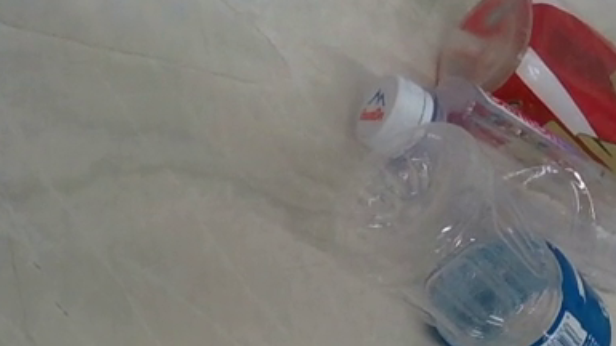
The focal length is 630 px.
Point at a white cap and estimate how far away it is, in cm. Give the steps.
Position in the image: (396, 112)
Edges: (371, 148), (417, 85)
Size in pixels = √((417 − 371)² + (148 − 85)²) = 78 px
Physical size ≈ 3.1 cm
Depth = focal length × physical size ÷ size in pixels = 630 × 3.1 ÷ 78 = 25.0 cm
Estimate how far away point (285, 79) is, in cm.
27.0
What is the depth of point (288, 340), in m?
0.235
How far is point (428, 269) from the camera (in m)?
0.215
